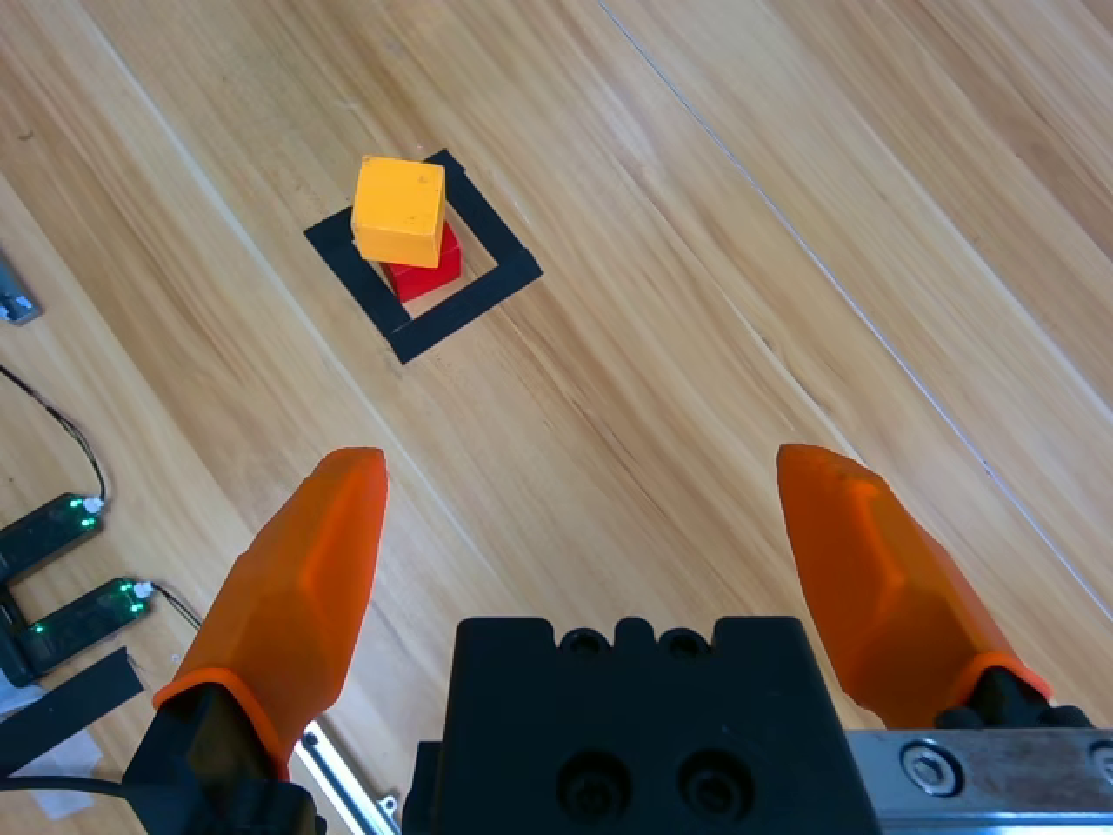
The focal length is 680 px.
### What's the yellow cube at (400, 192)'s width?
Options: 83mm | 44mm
44mm

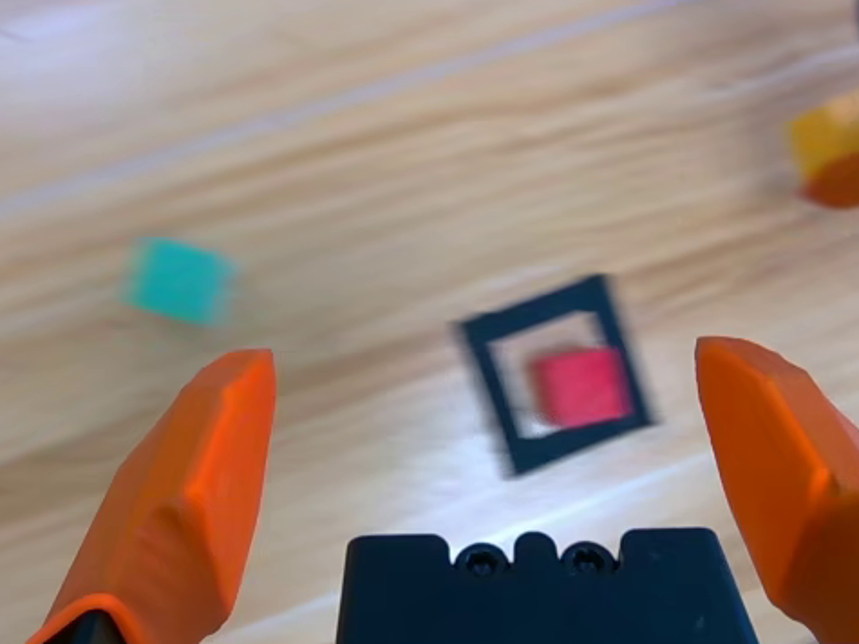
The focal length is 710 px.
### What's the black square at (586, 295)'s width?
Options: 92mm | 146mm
92mm

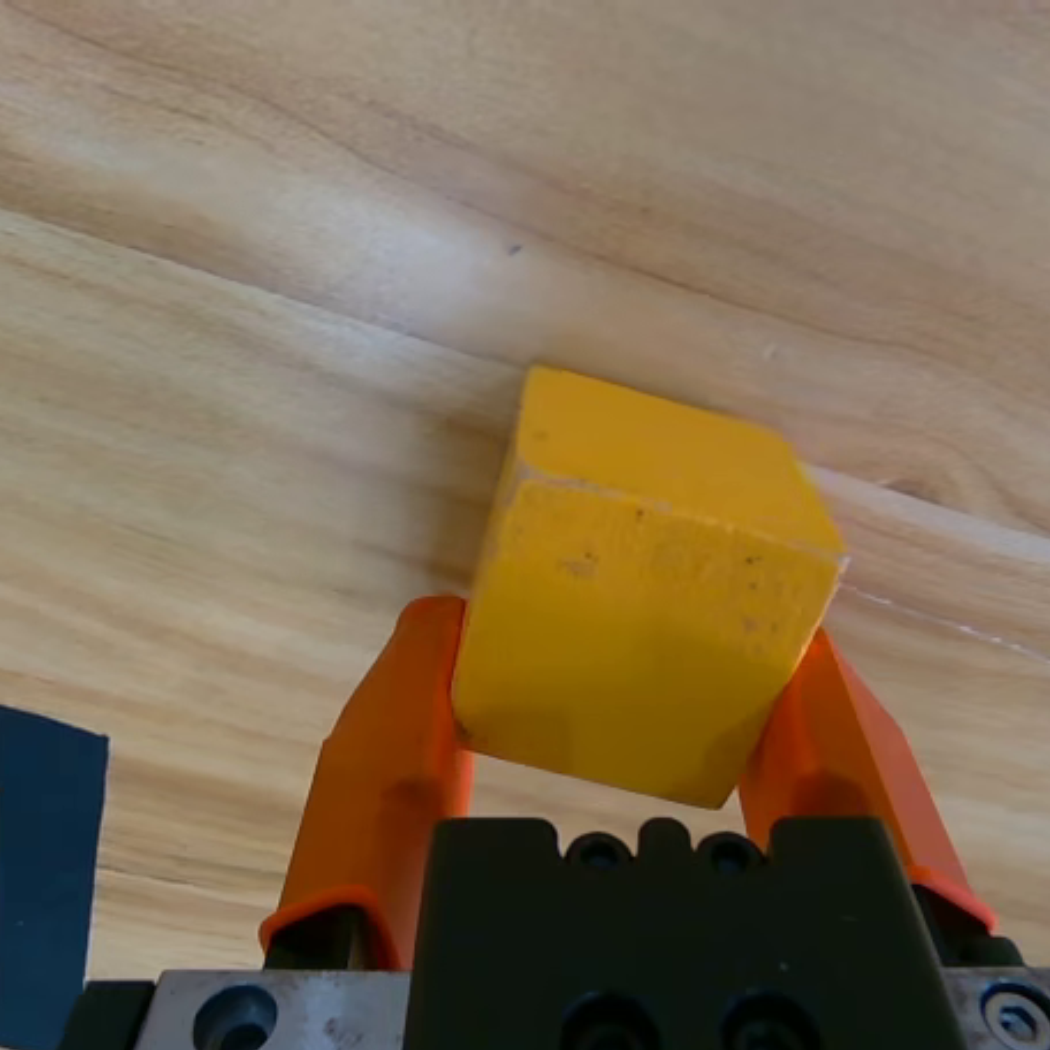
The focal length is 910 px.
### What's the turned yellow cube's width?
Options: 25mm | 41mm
41mm

